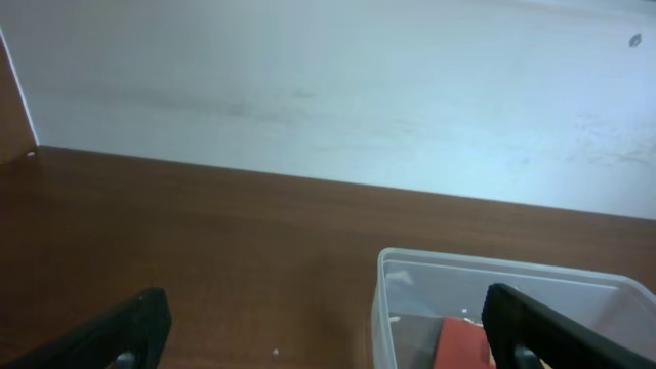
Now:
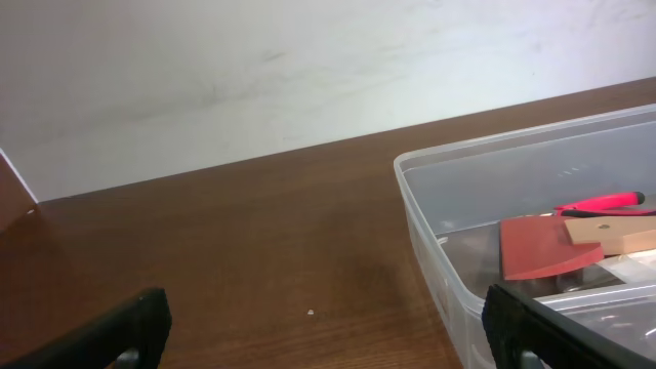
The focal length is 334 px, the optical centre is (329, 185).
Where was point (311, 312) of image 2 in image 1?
[276, 351]
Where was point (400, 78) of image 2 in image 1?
[405, 149]
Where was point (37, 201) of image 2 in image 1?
[38, 143]
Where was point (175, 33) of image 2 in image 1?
[225, 46]
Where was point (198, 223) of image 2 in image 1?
[193, 227]
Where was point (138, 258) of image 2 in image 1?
[133, 247]
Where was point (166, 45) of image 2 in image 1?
[212, 53]
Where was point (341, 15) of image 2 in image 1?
[375, 83]
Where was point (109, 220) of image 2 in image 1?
[109, 193]
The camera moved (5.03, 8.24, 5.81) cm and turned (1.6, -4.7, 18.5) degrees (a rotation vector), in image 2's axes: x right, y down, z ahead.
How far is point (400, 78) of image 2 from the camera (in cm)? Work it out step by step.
In image 1: (405, 149)
Lens distortion: small
Without the rotation = (405, 149) rotated by (-1.6, 4.7, -18.5) degrees = (419, 131)
Parallax in y = 131 − 78 = 53 px
Pixels from centre = 131 − 185 = -54 px
Depth = (focal length × move down − pixels from centre × move ahead) / parallax = (334 × 8.24 − (-54) × 5.81) / 53 = (2752.16 − (-313.74)) / 53 = 3065.9 / 53 = 57.8 cm
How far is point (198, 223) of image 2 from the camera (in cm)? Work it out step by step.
In image 1: (193, 227)
Lens distortion: small
Without the rotation = (193, 227) rotated by (-1.6, 4.7, -18.5) degrees = (244, 271)
Parallax in y = 271 − 223 = 48 px
Pixels from centre = 271 − 185 = 86 px
Depth = (focal length × move down − pixels from centre × move ahead) / parallax = (334 × 8.24 − 86 × 5.81) / 48 = (2752.16 − 499.66) / 48 = 2252.5 / 48 = 46.9 cm
